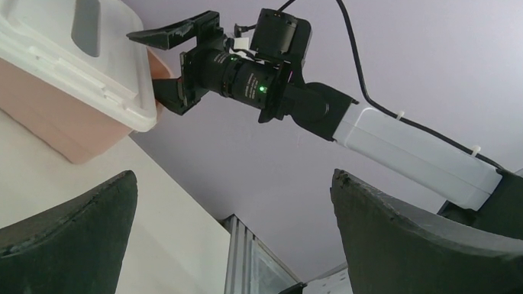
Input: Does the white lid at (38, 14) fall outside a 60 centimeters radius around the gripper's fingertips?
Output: nope
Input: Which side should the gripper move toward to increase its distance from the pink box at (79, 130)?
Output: right
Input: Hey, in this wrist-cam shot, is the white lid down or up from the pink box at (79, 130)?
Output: up
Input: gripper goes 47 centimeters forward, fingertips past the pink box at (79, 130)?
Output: yep
